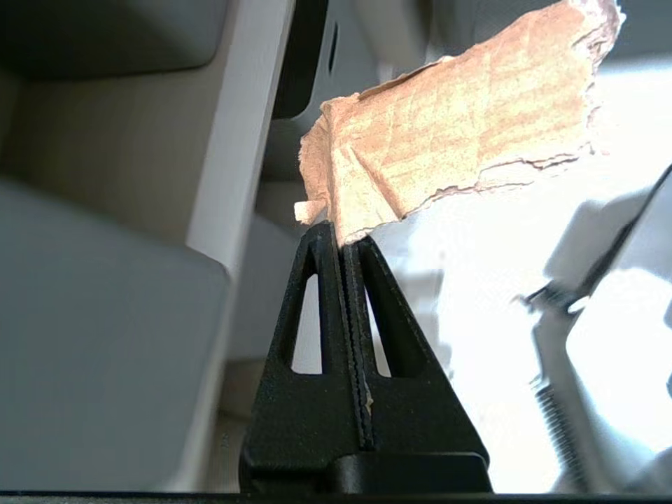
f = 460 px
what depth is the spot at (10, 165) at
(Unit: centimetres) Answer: 65.1 centimetres.
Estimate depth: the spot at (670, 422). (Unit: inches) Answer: 19.5 inches.
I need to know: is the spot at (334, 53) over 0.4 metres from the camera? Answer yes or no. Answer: Yes.
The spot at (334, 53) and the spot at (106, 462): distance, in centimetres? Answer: 61.2 centimetres.
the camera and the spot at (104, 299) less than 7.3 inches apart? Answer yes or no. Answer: No.
